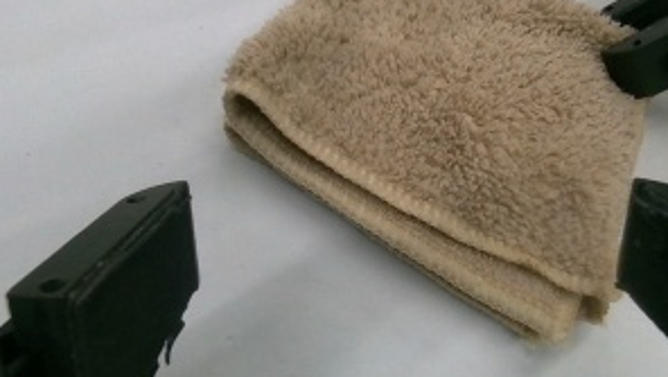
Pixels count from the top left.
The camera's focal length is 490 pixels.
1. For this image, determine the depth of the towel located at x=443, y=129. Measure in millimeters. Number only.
149
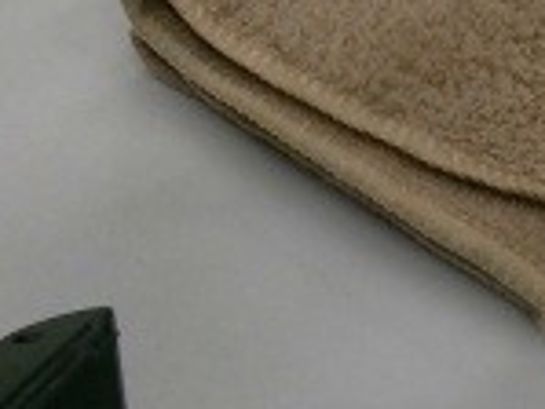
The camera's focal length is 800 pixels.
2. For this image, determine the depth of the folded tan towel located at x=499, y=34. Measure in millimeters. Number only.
170
